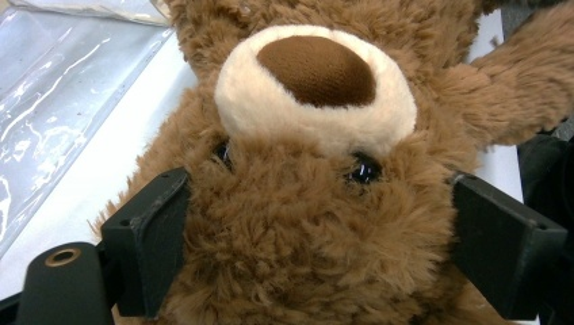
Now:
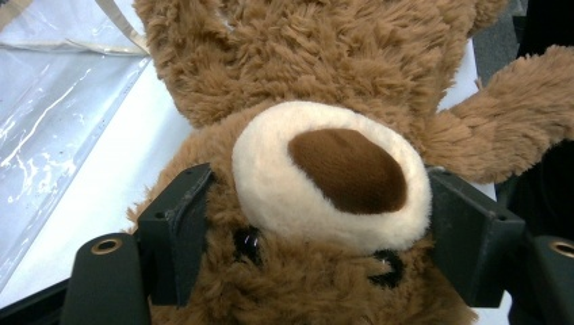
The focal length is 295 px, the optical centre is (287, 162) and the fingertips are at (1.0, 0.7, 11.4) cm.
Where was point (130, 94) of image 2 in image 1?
[152, 62]
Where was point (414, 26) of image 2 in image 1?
out of view
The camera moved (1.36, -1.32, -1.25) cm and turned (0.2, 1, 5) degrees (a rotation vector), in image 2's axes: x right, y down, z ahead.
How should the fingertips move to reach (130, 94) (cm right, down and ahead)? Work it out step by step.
In image 1: (152, 62)
Lens distortion: small
Without the rotation = (152, 62) rotated by (-0.2, -1, -5) degrees = (138, 75)
Shift in y = 75 - 94 = -19 px
Pixels from centre = 75 - 162 = -87 px
Depth = (focal length * move down - pixels from centre * move ahead) / shift = (295 * (-1.32) - (-87) * (-1.25)) / (-19) = (-389.4 - 108.75) / (-19) = -498.15 / (-19) = 26.2 cm
Right of the camera ≈ -14.0 cm
Down from the camera ≈ -6.2 cm
From the fingertips = (right, down, depth) - fingertips = (-14.0, -6.2, 26.2) - (1.0, 0.7, 11.4) = (-15.0, -6.9, 14.8) cm
Between the fingers? no
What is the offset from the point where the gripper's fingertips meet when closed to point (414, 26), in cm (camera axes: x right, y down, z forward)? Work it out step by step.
In image 1: out of view, so can't triangulate
Estimated depth ≈ 11.6 cm
Right of the camera = (x - centre x) * depth / focal length = (414 - 287) * 11.6 / 295 = 5.0 cm
Down from the camera = (y - centre y) * depth / focal length = (26 - 162) * 11.6 / 295 = -5.3 cm
From the fingertips = (right, down, depth) - fingertips = (5.0, -5.3, 11.6) - (1.0, 0.7, 11.4) = (4.0, -6.0, 0.2) cm
Between the fingers? no
